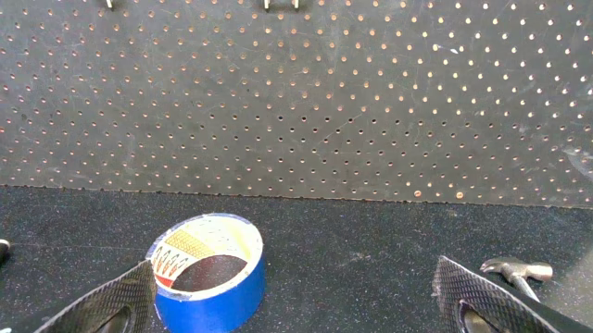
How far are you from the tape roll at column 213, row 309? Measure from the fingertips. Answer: 144 mm.
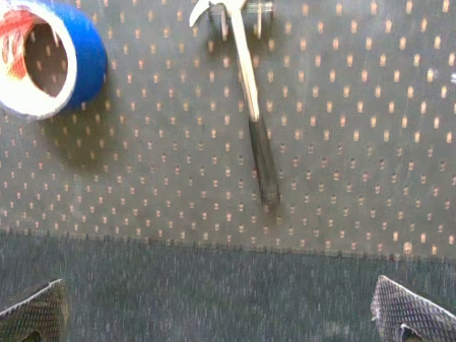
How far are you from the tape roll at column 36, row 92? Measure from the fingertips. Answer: 297 mm.
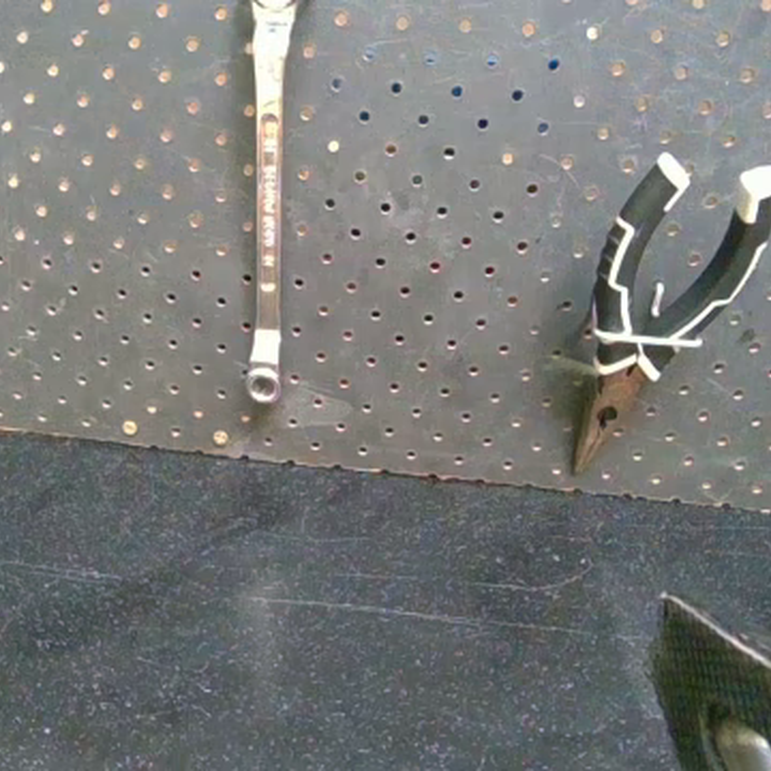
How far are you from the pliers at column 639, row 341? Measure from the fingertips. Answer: 258 mm.
